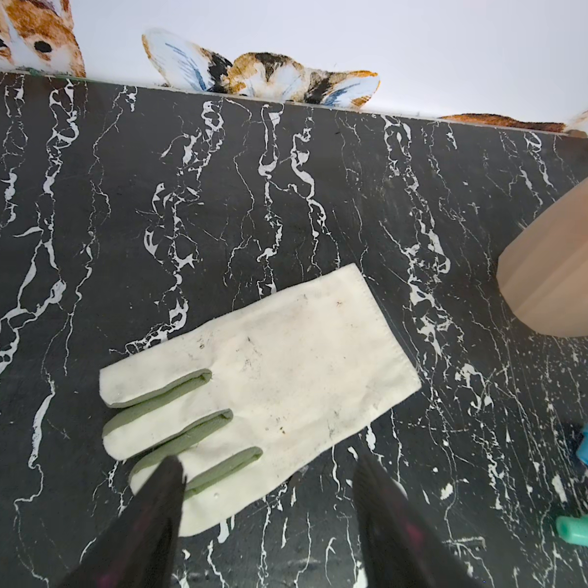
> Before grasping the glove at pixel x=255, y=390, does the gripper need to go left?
Yep
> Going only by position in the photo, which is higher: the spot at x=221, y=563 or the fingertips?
The fingertips
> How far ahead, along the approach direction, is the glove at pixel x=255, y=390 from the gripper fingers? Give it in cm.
15
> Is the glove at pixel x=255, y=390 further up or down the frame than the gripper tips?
Up
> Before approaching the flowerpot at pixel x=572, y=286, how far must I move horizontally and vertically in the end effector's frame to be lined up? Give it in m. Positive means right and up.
[0.26, -0.04]
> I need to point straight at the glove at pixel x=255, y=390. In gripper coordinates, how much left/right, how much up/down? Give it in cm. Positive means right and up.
[-1, -11]
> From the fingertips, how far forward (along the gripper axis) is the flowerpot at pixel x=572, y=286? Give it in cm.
19
